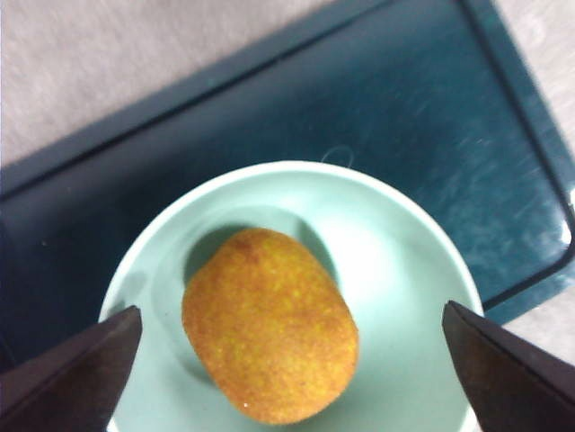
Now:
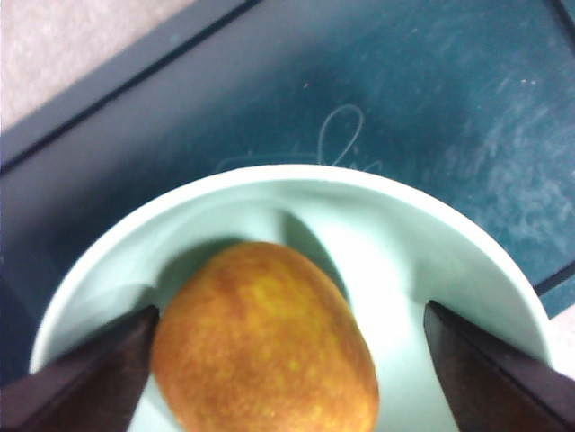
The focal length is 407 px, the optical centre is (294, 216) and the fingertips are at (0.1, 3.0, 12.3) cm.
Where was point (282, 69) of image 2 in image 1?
[292, 112]
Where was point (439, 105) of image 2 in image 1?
[413, 153]
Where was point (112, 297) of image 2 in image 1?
[151, 277]
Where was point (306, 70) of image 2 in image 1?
[311, 116]
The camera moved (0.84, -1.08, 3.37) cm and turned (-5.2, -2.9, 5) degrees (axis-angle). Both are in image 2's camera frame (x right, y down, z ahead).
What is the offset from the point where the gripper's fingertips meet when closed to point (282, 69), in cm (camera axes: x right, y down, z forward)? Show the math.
Same point in image 1: (292, 112)
Lens distortion: small
Corrected for the turn = (292, 112) rotated by (5.2, 2.9, -5) degrees = (302, 71)
Parallax in x = 302 − 282 = 20 px
Pixels from centre = 302 − 294 = 8 px
Depth = (focal length × move right − pixels from centre × move ahead) ÷ parallax = (407 × 0.84 − 8 × 3.37) ÷ 20 = (341.88 − 26.96) ÷ 20 = 314.92 ÷ 20 = 15.7 cm
Right of the camera = (x − centre x) × depth ÷ focal length = (282 − 294) × 15.7 ÷ 407 = -0.5 cm
Down from the camera = (y − centre y) × depth ÷ focal length = (69 − 216) × 15.7 ÷ 407 = -5.7 cm
From the fingertips = (right, down, depth) − fingertips = (-0.5, -5.7, 15.7) − (0.1, 3.0, 12.3) = (-0.6, -8.7, 3.4) cm
Between the fingers? no
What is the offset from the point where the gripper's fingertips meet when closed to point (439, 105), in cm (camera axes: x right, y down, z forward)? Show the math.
Same point in image 1: (413, 153)
Lens distortion: small
Corrected for the turn = (413, 153) rotated by (5.2, 2.9, -5) degrees = (430, 102)
Parallax in x = 430 − 439 = -9 px, too small to triangulate
Depth ≈ 15.2 cm
Right of the camera = (x − centre x) × depth ÷ focal length = (439 − 294) × 15.2 ÷ 407 = 5.4 cm
Down from the camera = (y − centre y) × depth ÷ focal length = (105 − 216) × 15.2 ÷ 407 = -4.1 cm
From the fingertips = (right, down, depth) − fingertips = (5.4, -4.1, 15.2) − (0.1, 3.0, 12.3) = (5.3, -7.1, 2.9) cm
Between the fingers? no
